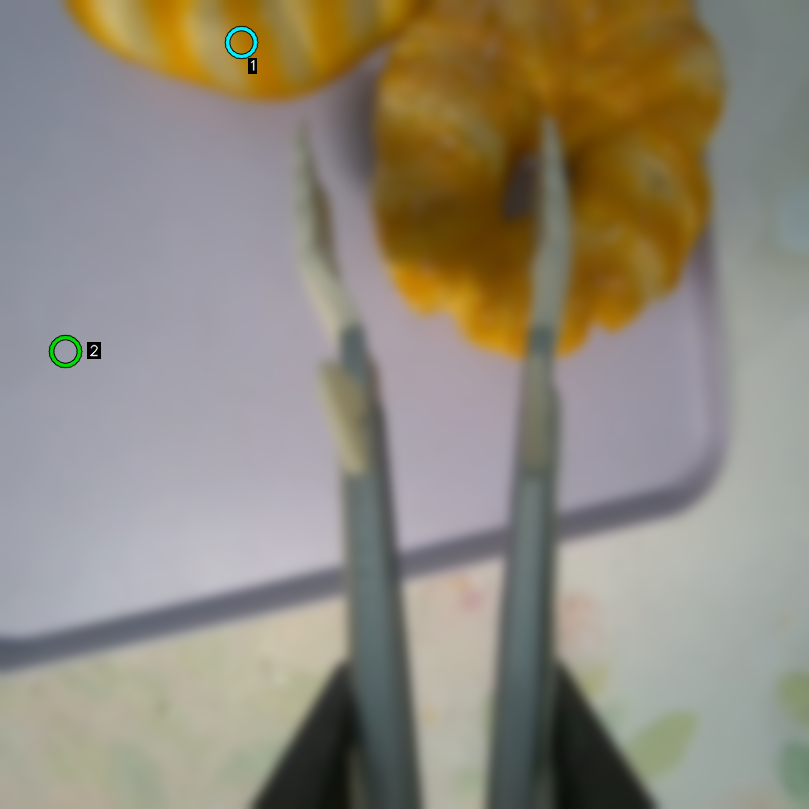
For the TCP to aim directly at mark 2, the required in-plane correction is 16 cm left and 3 cm up.
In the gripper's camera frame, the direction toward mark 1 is up.
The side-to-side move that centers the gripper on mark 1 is 7 cm left.
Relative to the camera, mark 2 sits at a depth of 20 cm.
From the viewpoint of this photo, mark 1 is 16 cm away.
